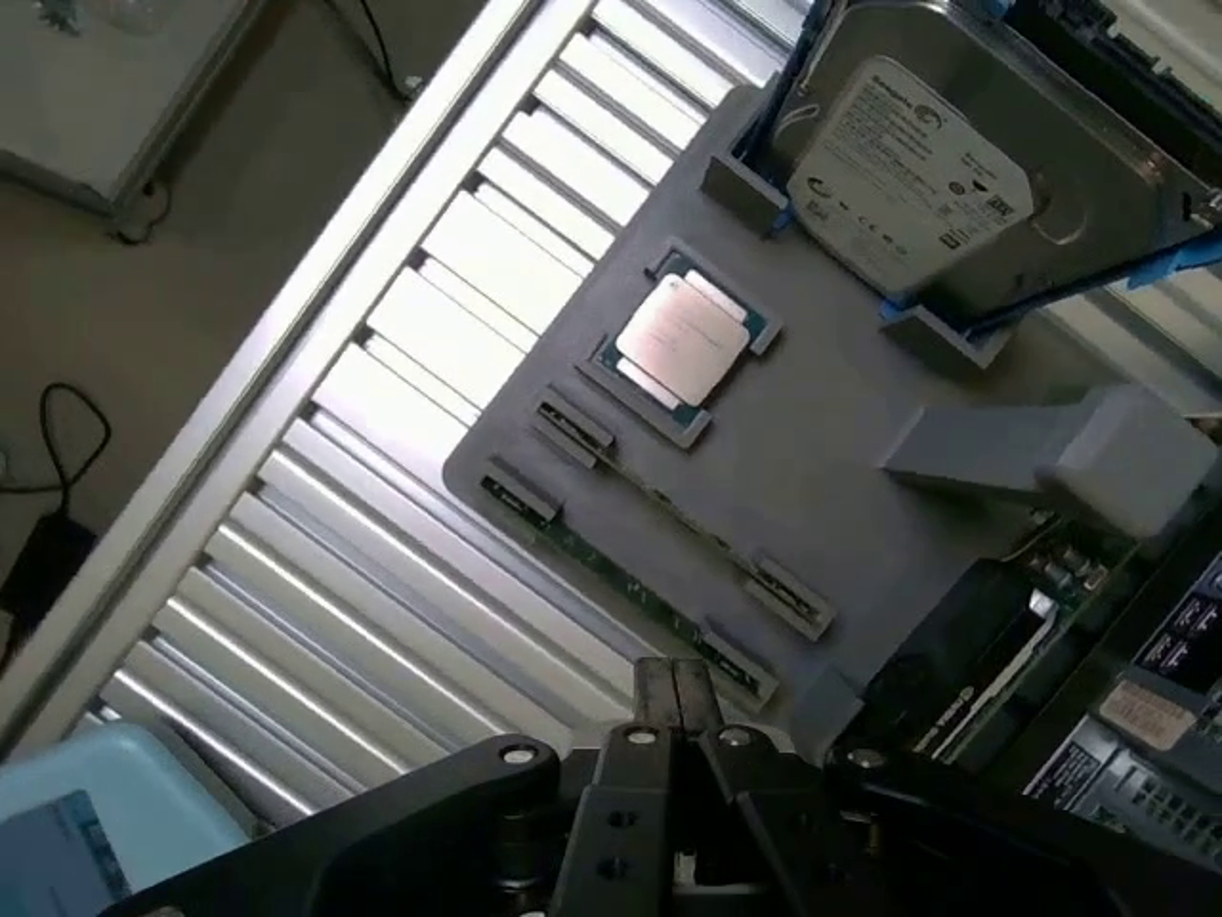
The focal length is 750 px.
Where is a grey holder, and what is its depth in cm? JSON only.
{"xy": [1117, 457], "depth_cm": 17.1}
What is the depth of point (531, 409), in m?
0.289
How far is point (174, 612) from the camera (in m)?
0.325
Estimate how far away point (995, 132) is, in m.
0.181
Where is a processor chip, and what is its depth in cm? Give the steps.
Location: (680, 339)
Endpoints: (638, 308), (725, 374)
Size in the image = √((725 - 638)² + (374 - 308)²) = 109 px
Real size ≈ 4.3 cm
Distance from the camera = focal length × real size / size in the image = 750 × 4.3 / 109 = 29.6 cm
